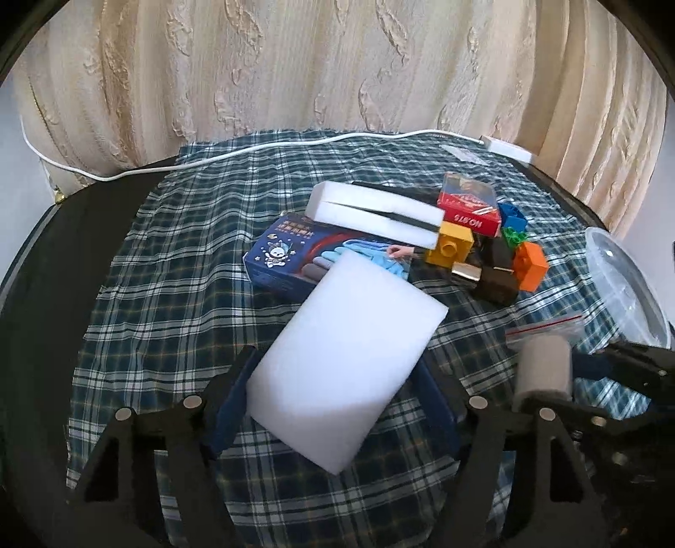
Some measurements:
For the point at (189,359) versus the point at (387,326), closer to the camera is the point at (387,326).
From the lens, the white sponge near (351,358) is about 4 in away.
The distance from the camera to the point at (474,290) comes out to 7 in.
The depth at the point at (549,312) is 7 in.
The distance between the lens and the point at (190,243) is 8 in.
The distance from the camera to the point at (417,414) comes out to 5 in.
